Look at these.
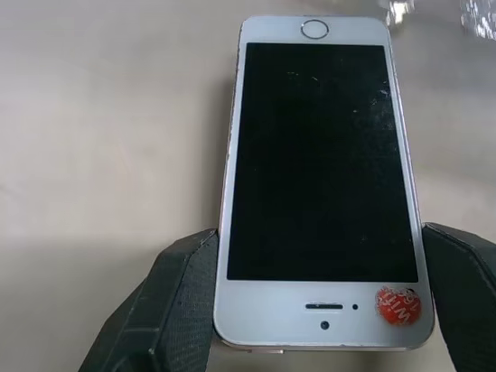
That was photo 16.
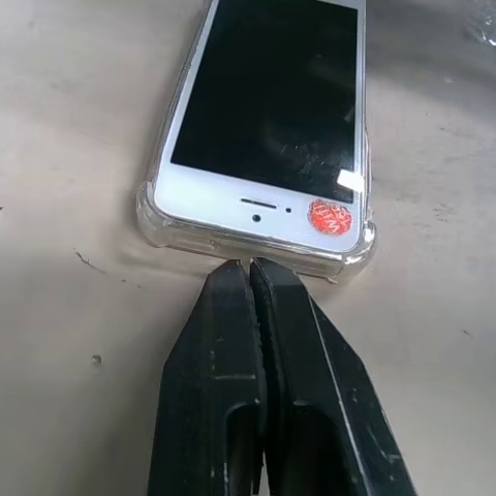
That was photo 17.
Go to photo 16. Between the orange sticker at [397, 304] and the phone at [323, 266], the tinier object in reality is the orange sticker.
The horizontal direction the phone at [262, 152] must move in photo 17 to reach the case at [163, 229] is left.
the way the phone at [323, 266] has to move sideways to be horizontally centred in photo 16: left.
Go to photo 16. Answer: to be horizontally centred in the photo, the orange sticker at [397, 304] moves left.
